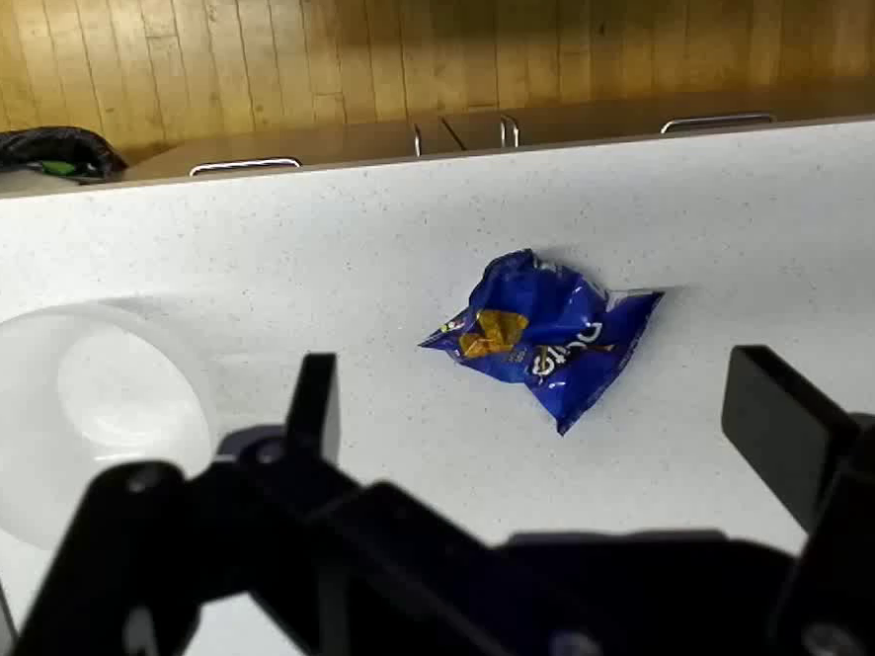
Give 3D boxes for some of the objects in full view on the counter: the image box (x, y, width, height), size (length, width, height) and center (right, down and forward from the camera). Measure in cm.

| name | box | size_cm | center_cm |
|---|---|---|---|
| blue snack bag | [421, 249, 242, 186] | [13.1, 11.8, 5.7] | [7.8, -0.7, 56.0] |

